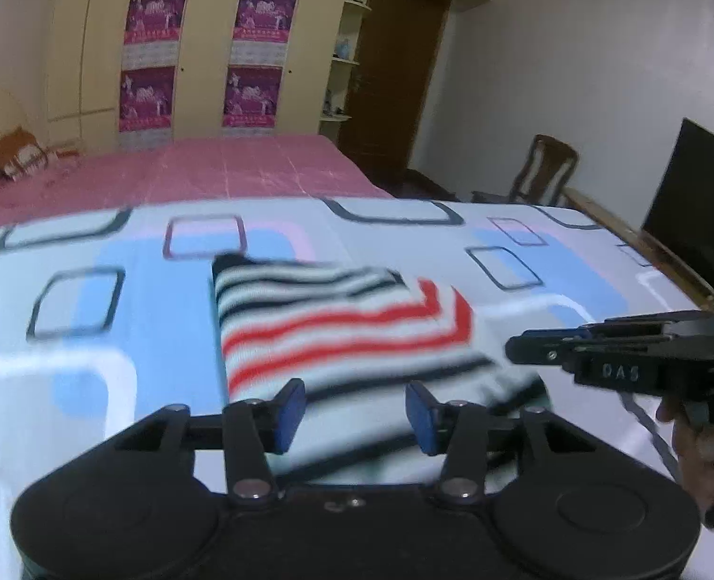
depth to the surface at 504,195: 243.8 cm.
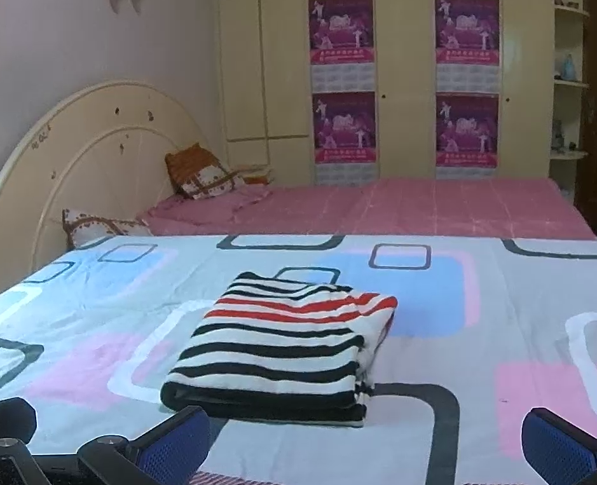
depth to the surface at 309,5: 256.8 cm.
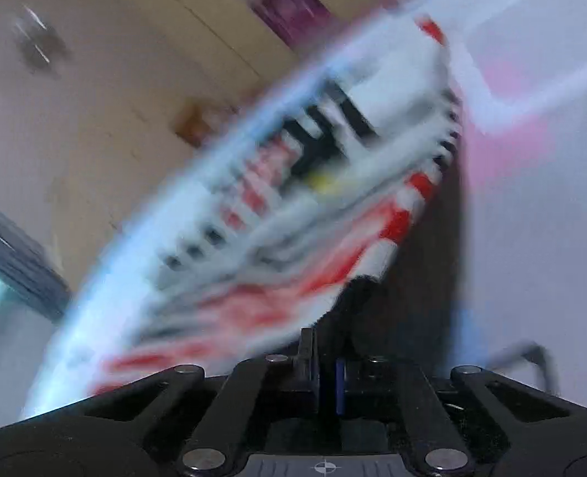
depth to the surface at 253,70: 271.6 cm.
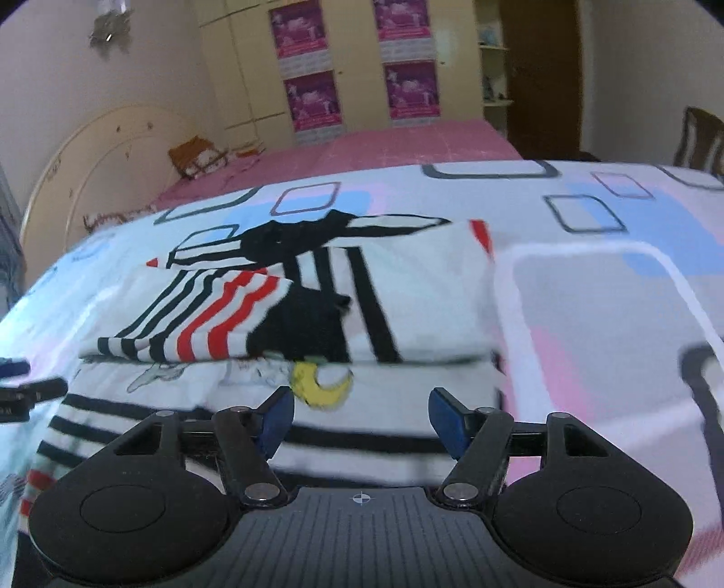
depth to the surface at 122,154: 122.0 cm.
